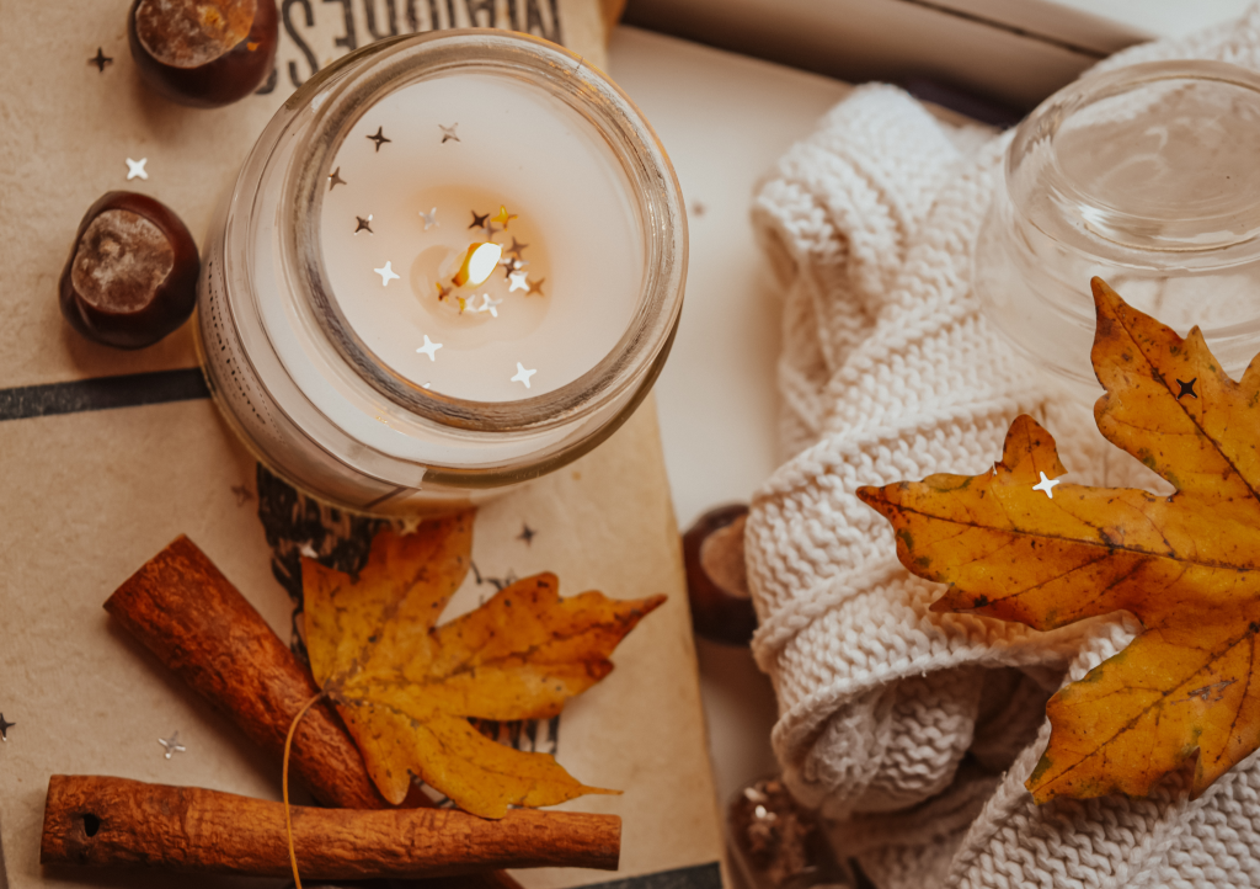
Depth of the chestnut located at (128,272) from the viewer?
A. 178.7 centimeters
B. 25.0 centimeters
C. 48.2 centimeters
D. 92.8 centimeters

B

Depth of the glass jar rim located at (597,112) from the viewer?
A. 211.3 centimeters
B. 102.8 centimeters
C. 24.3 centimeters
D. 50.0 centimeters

C

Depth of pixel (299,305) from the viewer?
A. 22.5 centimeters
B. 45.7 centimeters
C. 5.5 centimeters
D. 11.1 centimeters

A

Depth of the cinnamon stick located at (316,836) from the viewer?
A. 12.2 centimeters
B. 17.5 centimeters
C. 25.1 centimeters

C

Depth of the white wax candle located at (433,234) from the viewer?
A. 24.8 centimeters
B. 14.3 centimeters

A

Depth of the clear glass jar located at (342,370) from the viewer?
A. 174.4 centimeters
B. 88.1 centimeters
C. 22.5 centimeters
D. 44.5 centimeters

C

